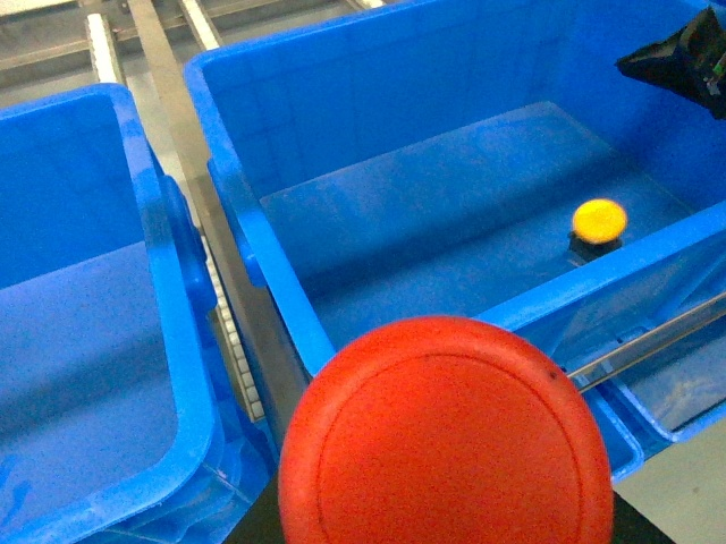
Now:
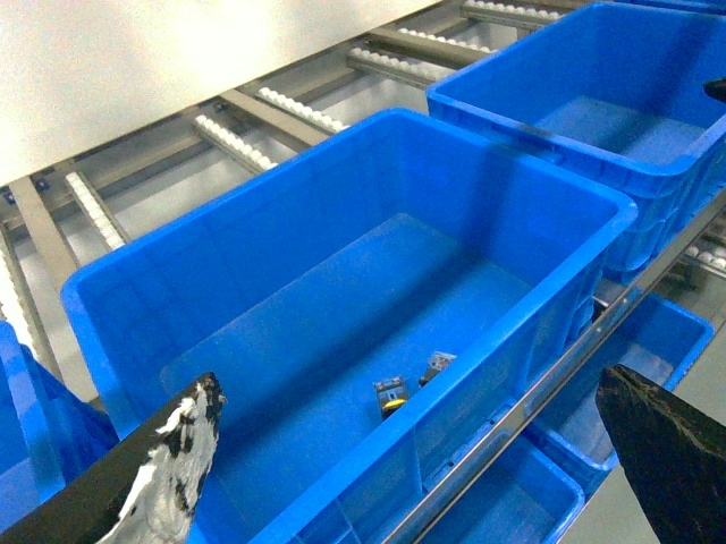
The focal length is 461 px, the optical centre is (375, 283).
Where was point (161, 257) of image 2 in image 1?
[292, 65]
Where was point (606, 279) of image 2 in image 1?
out of view
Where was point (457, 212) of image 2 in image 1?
[626, 106]
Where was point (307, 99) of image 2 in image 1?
out of view
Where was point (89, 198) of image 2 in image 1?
[201, 21]
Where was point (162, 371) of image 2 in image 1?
[259, 202]
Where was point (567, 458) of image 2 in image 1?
[632, 418]
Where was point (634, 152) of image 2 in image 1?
out of view
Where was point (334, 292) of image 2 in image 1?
[455, 167]
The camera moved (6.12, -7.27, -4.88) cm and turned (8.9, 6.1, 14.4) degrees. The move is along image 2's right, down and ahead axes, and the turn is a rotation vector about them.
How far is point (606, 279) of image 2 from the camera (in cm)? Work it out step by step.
Same point in image 1: out of view, so can't triangulate
Depth by eye ≈ 52.9 cm
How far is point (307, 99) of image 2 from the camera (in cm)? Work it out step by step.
Same point in image 1: out of view, so can't triangulate
Depth by eye ≈ 114.3 cm
